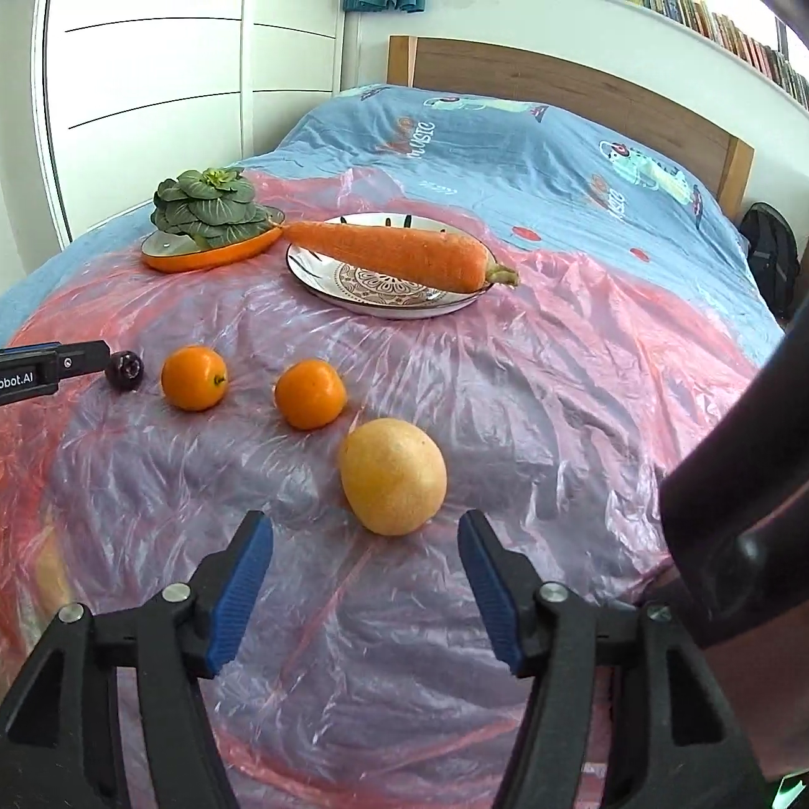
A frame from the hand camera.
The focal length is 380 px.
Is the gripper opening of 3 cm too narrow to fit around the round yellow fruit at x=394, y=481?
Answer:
yes
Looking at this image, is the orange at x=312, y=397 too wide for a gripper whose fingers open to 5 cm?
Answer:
no
